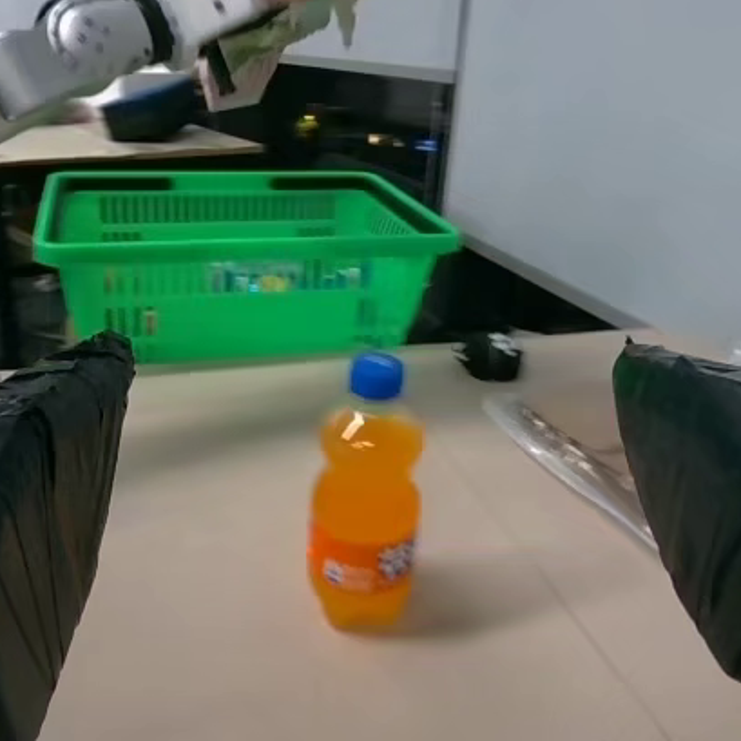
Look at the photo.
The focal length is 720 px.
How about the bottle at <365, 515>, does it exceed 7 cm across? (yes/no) No
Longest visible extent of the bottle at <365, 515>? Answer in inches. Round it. 6 in
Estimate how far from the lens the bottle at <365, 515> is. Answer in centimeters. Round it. 37 cm
